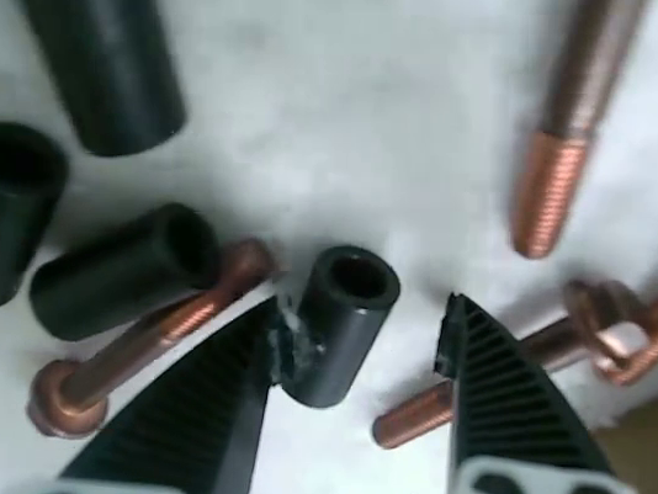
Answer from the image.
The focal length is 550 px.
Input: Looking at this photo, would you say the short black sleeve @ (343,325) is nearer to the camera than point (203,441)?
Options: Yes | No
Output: No
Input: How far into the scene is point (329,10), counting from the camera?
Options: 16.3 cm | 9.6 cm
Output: 9.6 cm
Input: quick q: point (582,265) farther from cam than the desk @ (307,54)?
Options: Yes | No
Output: Yes
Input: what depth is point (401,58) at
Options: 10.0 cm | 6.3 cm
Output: 10.0 cm
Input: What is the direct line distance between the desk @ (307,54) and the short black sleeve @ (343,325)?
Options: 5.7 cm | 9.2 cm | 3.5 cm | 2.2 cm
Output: 5.7 cm
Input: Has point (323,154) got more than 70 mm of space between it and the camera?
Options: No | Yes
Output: Yes
